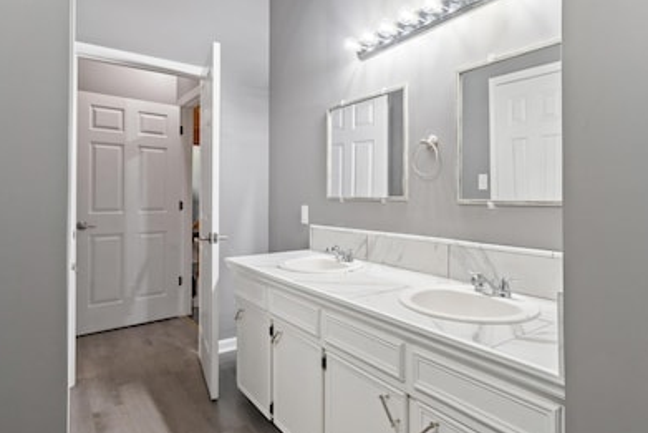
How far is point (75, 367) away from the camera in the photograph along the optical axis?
320 centimetres

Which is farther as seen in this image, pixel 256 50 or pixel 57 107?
pixel 256 50

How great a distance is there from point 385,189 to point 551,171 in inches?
37.7

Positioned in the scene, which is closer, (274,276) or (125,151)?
(274,276)

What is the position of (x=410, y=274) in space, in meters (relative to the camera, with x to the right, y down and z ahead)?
(0.41, 0.26, 1.99)

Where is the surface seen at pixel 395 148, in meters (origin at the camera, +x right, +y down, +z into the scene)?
(0.38, -0.35, 2.20)

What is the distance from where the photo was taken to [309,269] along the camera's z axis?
7.06 feet

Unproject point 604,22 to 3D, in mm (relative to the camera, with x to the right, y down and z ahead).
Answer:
(388, -269, 535)

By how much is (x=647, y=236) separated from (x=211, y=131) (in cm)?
251

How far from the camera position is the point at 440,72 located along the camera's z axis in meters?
1.91

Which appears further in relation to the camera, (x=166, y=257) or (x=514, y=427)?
(x=166, y=257)

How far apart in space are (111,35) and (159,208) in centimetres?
171

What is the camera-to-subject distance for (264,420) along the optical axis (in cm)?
242

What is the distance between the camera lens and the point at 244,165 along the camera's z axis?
349 centimetres

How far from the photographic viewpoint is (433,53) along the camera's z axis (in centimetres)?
194

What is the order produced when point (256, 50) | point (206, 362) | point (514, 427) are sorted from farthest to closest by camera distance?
point (256, 50), point (206, 362), point (514, 427)

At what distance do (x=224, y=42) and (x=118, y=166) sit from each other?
153 centimetres

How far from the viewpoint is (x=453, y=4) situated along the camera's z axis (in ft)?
5.75

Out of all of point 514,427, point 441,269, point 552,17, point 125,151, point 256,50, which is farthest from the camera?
point 125,151

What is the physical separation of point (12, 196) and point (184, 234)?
347cm

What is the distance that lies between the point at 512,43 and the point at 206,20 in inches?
97.2

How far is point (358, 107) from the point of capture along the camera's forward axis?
96.6 inches

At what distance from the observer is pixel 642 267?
19.9 inches
